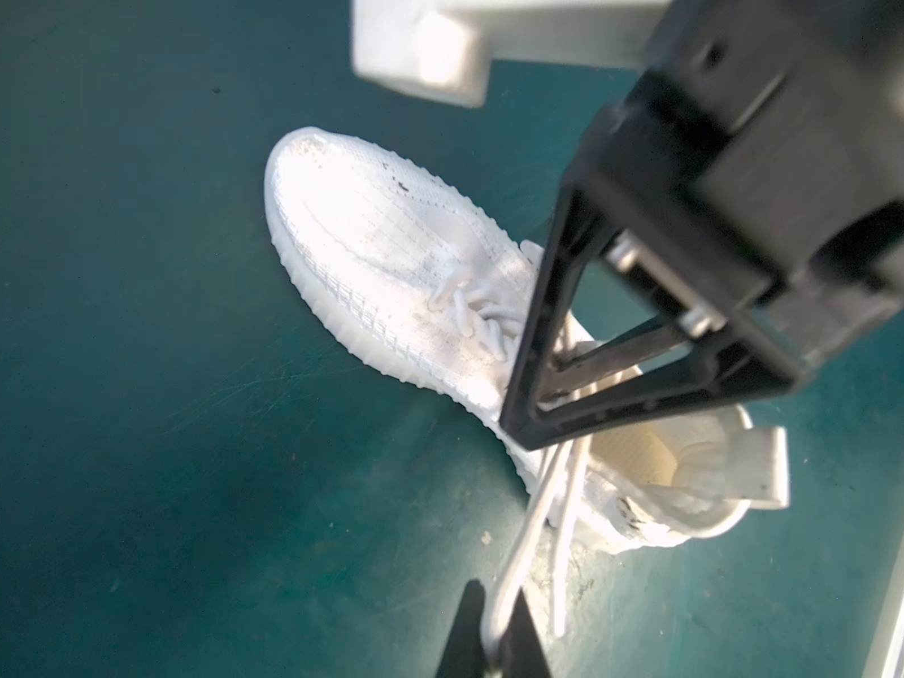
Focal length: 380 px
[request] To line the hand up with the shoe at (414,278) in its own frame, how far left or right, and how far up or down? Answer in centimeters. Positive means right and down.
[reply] -3.1, -4.7
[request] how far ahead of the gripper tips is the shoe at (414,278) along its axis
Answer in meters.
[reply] 0.102
